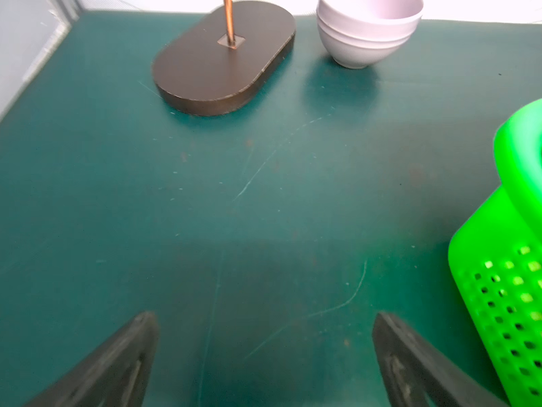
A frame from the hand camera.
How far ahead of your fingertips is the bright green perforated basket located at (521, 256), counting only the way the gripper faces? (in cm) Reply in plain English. Looks like 2.4 cm.
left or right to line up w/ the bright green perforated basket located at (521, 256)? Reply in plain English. Easy: right.
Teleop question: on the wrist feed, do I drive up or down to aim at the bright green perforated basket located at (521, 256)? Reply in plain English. In the picture, up.
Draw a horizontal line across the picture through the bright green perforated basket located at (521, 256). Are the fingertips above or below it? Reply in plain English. In the picture, the fingertips are below the bright green perforated basket located at (521, 256).
